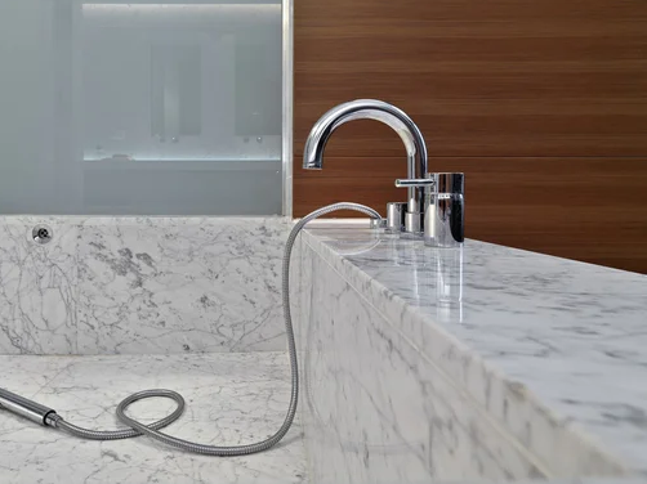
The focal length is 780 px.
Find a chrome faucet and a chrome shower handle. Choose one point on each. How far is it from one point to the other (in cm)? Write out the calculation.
Chrome faucet: at (393, 122), depth ≈ 125.7 cm
Chrome shower handle: at (21, 406), depth ≈ 138.0 cm
Difference across the image ≈ 80.4 cm
Depth difference = 138.0 - 125.7 = 12.3 cm
Distance = sqrt(difference across the image^2 + depth difference^2) = sqrt(80.4^2 + 12.3^2) = 81.3 cm
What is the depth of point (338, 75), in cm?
168.2
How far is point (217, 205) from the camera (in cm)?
176.8
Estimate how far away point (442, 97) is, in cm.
168.6
